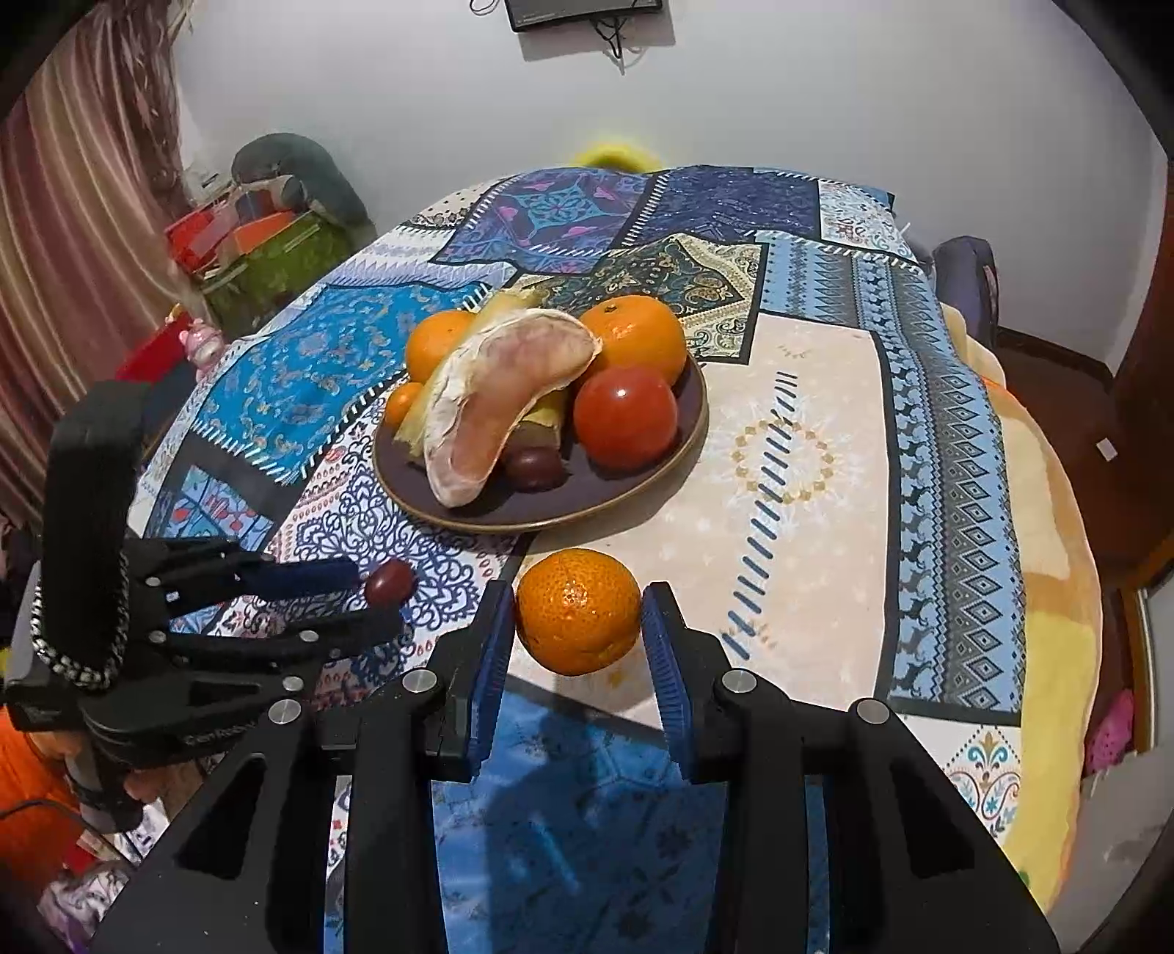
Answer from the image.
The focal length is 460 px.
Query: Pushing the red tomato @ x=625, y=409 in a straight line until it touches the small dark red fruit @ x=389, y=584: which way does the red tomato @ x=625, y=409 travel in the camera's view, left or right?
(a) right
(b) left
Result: b
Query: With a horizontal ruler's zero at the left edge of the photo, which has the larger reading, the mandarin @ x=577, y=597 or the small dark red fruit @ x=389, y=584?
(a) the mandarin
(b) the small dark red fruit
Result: a
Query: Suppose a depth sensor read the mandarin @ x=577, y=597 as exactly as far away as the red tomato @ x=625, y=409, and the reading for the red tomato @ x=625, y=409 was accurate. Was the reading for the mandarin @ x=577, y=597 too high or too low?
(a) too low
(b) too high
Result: b
